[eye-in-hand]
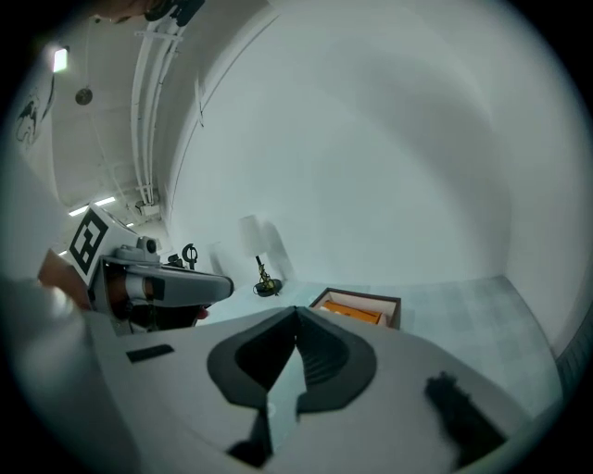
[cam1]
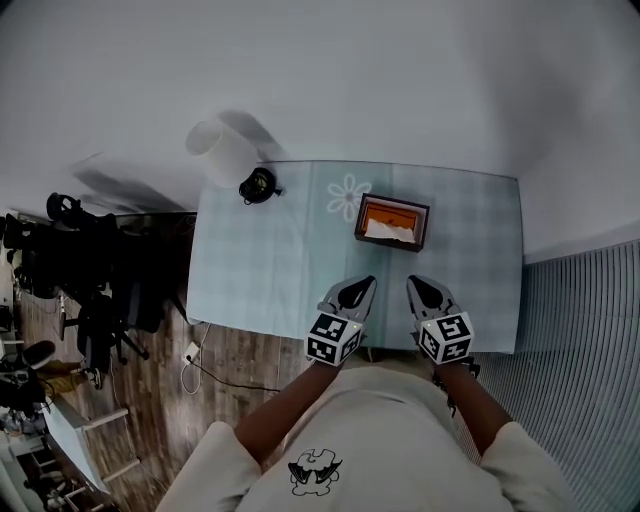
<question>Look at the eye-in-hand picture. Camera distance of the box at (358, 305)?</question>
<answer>32.2 centimeters</answer>
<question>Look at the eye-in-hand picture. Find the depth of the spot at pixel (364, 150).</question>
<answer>35.0 centimeters</answer>
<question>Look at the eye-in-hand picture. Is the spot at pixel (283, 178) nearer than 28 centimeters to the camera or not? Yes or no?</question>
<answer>no</answer>
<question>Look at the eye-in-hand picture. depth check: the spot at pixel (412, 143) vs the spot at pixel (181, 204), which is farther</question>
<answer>the spot at pixel (181, 204)</answer>
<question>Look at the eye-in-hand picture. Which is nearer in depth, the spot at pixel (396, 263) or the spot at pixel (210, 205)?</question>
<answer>the spot at pixel (396, 263)</answer>
